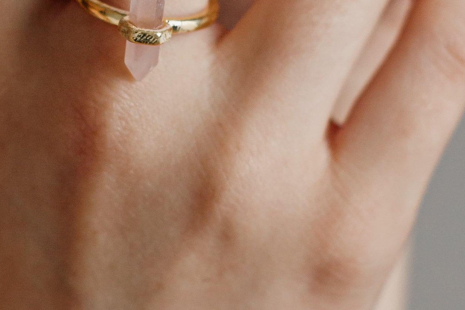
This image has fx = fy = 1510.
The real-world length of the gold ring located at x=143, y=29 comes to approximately 2.0 centimeters.
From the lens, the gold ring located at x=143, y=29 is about 22.0 centimeters away.
